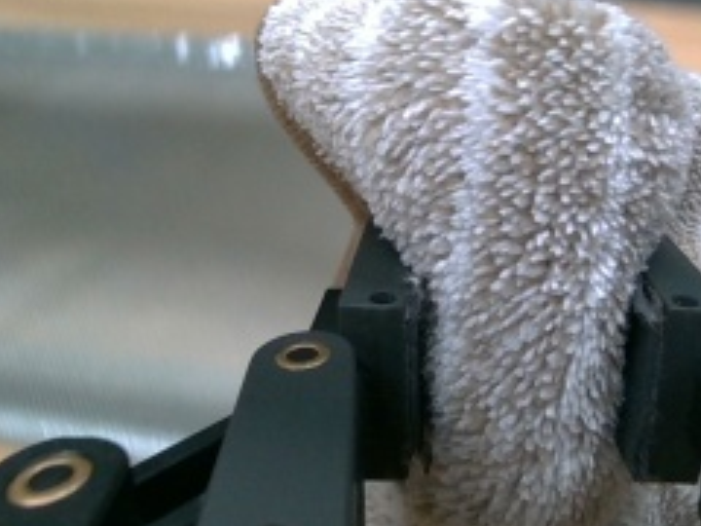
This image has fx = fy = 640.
measured distance the bunched beige terry towel @ (x=524, y=211) to point (x=103, y=264) ... 20.0 cm
measured distance point (x=10, y=331) to point (x=603, y=141) ... 20.5 cm
measured distance point (x=179, y=103) to point (x=582, y=241) ... 29.8 cm
measured distance point (x=106, y=156) to point (x=214, y=165) ... 5.3 cm
nearer to lens (point (x=10, y=331) / the bunched beige terry towel @ (x=524, y=211)) ... The bunched beige terry towel @ (x=524, y=211)
estimated depth of point (x=179, y=103) ... 34.2 cm
